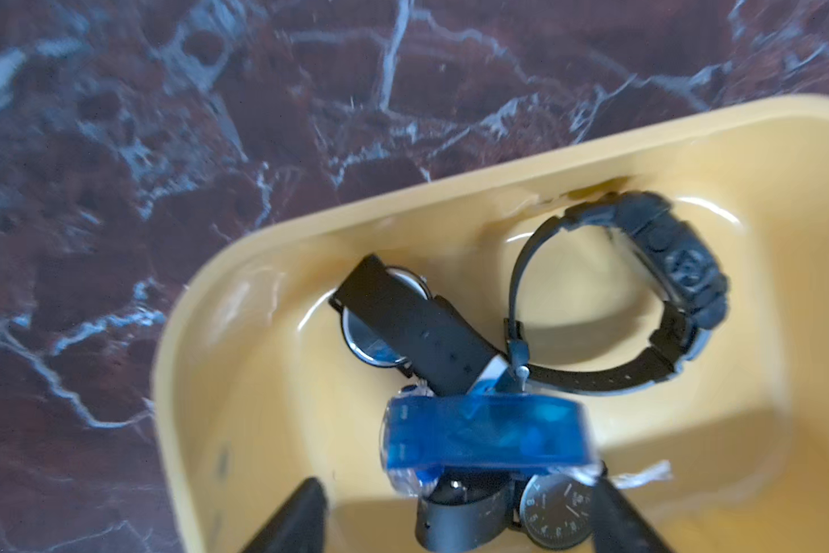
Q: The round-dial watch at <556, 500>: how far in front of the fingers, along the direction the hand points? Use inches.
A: 1.8
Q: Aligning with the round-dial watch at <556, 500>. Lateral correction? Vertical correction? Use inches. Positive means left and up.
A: (-1.6, -2.6)
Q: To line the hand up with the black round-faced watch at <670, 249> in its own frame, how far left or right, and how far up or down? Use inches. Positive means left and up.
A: (-2.7, 1.6)
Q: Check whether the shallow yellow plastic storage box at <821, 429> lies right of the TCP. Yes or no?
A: yes
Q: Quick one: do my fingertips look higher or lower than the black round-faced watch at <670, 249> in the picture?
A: lower
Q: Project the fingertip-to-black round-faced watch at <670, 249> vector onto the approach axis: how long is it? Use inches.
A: 2.1
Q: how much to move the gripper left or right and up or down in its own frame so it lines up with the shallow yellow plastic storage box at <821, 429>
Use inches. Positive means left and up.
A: (-6.0, -1.4)
